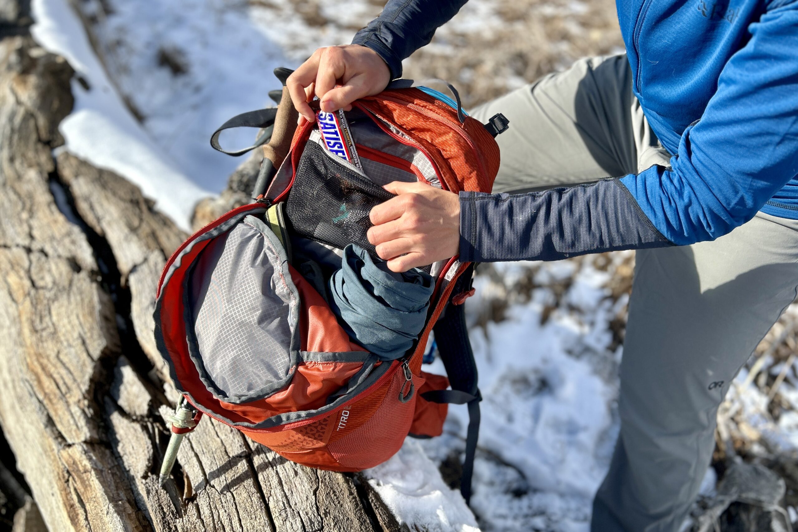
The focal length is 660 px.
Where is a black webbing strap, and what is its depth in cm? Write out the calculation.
Pixel: (459, 374)
Endpoints: (460, 275), (468, 500)
Size in pixels = √((468 − 460)² + (500 − 275)²) = 225 px
Physical size ≈ 27.4 cm
Distance from the camera = focal length × physical size ÷ size in pixels = 660 × 27.4 ÷ 225 = 80.4 cm
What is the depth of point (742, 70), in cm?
52.3
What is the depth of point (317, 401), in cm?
66.5
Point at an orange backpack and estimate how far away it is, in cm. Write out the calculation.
Pixel: (289, 324)
Endpoints: (260, 442), (407, 84)
Size in pixels = √((407 − 260)² + (442 − 84)²) = 387 px
Physical size ≈ 40.9 cm
Distance from the camera = focal length × physical size ÷ size in pixels = 660 × 40.9 ÷ 387 = 69.8 cm
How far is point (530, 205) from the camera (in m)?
0.601
